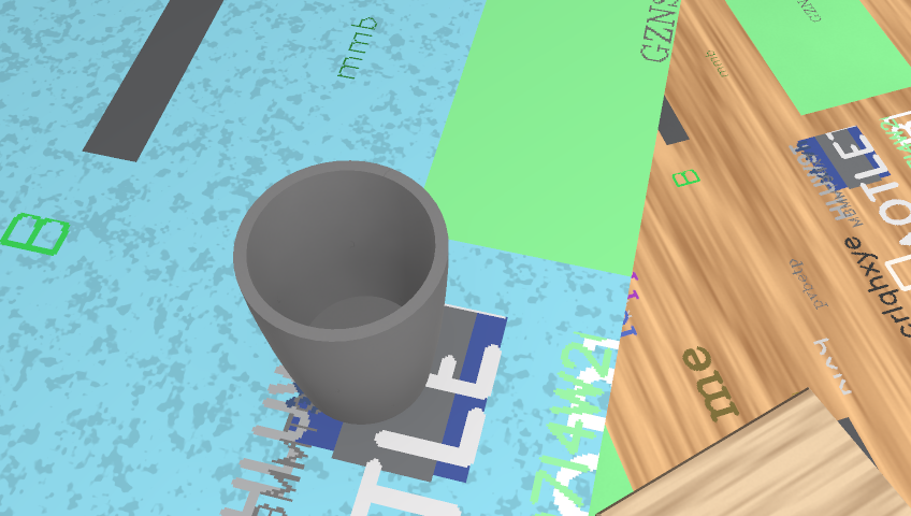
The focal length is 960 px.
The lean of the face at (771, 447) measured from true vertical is 90°.
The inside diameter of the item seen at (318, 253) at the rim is 0.04 meters.
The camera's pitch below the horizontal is 58°.
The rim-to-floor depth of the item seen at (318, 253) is 0.05 meters.
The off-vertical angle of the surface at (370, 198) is 3°.
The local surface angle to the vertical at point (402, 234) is 4°.
